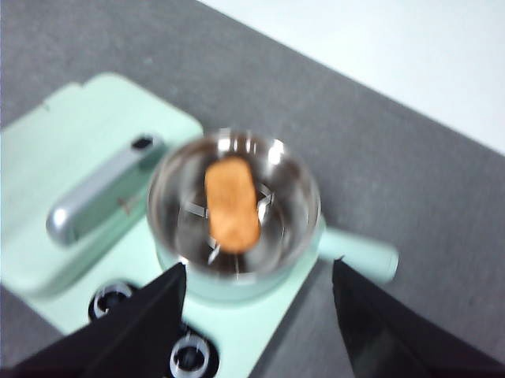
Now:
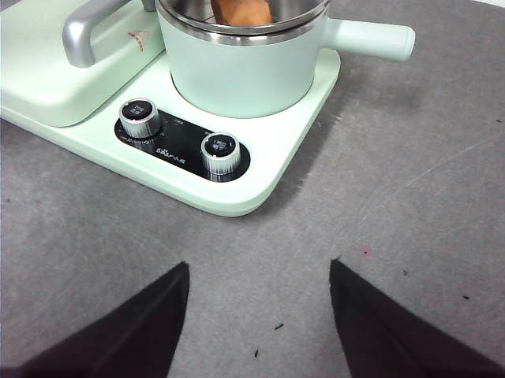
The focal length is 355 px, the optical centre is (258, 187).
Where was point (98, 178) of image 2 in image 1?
hidden
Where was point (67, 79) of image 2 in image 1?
[45, 262]
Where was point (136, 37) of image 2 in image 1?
[124, 205]
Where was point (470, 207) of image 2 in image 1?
out of view
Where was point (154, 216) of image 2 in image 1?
out of view
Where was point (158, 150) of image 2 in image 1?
hidden
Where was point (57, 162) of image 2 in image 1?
[29, 309]
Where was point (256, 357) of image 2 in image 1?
out of view
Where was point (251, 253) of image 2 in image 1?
out of view
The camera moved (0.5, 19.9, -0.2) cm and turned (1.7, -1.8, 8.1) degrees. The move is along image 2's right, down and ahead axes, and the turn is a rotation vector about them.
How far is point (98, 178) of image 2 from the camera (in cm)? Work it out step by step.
In image 1: hidden, so can't triangulate
Depth ≈ 36.9 cm
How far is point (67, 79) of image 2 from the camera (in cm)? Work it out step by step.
In image 1: (45, 262)
Lens distortion: small
With the camera's turn undone = (45, 262) rotated by (-1.7, 1.8, -8.1) degrees = (71, 300)
Disparity in y = 300 - 79 = 221 px
Pixels from centre = 300 - 187 = 113 px
Depth = (focal length × move down - pixels from centre × move ahead) / disparity = (355 × 19.9 - 113 × (-0.2)) / 221 = (7064.5 - (-22.6)) / 221 = 7087.1 / 221 = 32.1 cm
